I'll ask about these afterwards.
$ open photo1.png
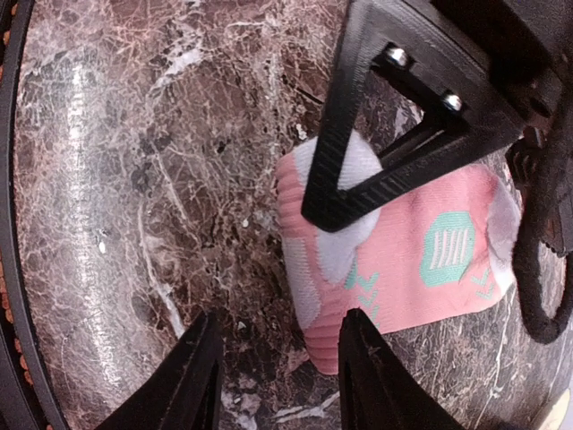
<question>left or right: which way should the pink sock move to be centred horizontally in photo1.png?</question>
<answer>left</answer>
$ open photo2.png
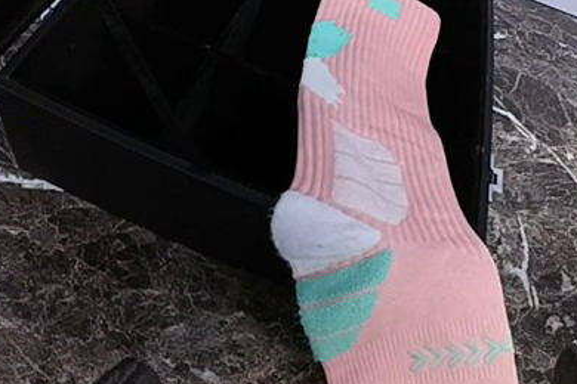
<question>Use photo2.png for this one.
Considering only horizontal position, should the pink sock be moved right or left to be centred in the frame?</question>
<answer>left</answer>
